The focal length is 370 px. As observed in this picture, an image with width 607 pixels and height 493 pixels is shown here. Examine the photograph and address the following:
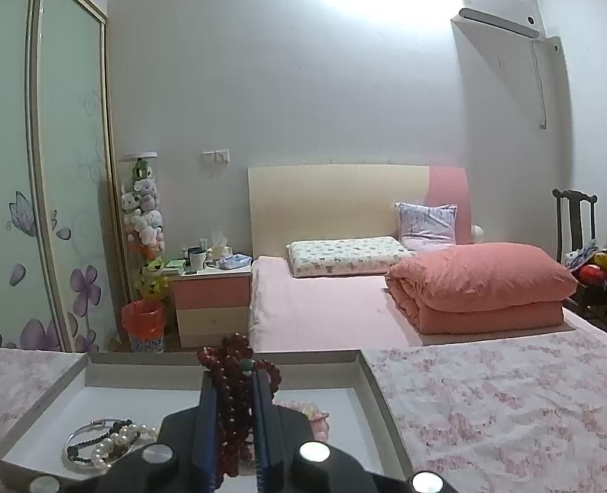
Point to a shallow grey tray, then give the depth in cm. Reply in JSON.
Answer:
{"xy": [374, 399], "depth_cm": 32.4}

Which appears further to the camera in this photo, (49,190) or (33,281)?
(49,190)

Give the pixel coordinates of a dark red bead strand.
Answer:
[233,356]

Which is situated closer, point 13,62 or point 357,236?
point 13,62

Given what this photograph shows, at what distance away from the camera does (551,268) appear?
3.867 ft

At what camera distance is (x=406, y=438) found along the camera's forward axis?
289 millimetres

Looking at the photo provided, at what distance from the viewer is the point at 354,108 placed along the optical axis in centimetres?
228.4

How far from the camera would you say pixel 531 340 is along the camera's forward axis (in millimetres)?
471

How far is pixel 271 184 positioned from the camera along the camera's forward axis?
224.5cm

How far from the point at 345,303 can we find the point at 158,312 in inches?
42.59

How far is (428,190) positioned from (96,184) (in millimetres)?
2083

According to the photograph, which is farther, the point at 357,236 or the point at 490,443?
the point at 357,236

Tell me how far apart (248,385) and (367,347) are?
109.6cm

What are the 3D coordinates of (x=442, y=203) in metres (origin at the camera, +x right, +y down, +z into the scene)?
(0.938, -0.302, 2.350)

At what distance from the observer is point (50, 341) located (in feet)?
4.393

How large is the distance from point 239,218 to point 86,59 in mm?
1427

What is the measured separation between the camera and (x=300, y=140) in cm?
228.1

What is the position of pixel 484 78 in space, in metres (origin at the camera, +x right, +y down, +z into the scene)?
(1.412, -1.282, 2.349)

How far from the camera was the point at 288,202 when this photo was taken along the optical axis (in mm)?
2264

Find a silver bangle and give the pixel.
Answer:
(93,441)
